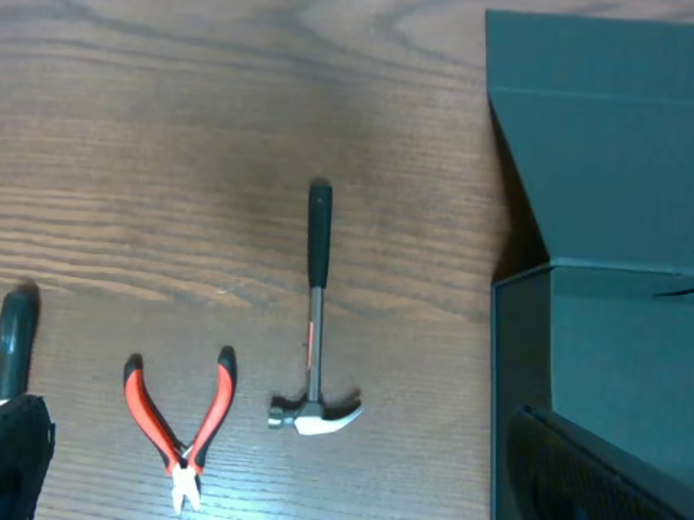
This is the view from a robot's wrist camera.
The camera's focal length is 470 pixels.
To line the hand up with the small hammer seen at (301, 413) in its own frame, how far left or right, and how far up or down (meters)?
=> right: 0.015 m, down: 0.166 m
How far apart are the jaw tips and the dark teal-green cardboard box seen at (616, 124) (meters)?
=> around 0.404 m
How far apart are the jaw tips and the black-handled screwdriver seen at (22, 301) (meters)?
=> around 0.301 m
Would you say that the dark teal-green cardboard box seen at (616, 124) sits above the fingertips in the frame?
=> yes
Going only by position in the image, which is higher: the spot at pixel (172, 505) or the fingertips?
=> the fingertips
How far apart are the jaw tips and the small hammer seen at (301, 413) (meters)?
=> around 0.240 m
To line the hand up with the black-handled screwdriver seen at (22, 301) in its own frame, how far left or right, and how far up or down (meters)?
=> left: 0.184 m, down: 0.101 m
